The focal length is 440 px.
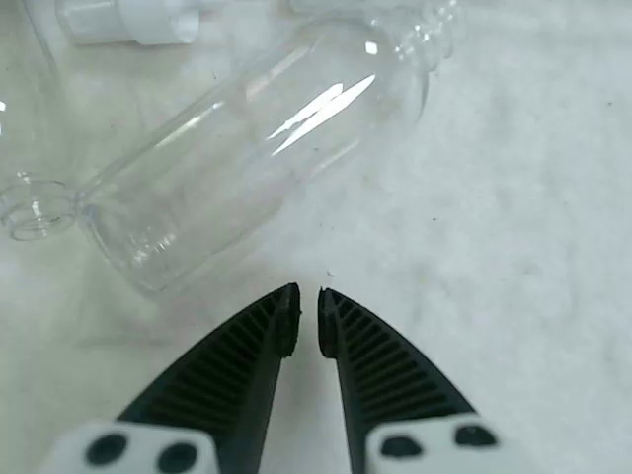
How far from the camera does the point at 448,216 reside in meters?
0.19

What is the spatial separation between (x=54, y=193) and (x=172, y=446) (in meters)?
0.15

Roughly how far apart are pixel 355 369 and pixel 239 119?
0.12m

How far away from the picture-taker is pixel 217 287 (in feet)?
0.62

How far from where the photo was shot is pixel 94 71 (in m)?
0.19

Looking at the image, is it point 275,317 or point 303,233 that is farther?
point 303,233

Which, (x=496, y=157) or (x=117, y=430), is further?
(x=496, y=157)

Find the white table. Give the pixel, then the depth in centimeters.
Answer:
[513, 197], 18.9 centimeters

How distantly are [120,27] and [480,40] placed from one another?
151mm

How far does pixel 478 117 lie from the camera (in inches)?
7.64

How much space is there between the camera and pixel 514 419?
0.18 m

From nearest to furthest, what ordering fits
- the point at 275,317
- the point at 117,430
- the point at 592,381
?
1. the point at 117,430
2. the point at 275,317
3. the point at 592,381

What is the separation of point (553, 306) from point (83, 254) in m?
0.20

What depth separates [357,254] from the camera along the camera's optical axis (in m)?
0.19

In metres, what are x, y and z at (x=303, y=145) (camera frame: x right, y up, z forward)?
(-0.008, 0.039, 0.187)

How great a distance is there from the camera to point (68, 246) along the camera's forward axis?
0.19 m

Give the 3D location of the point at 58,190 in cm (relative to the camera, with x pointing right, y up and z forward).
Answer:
(-11.0, 2.0, 18.5)

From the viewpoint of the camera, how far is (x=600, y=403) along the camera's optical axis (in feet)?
0.58
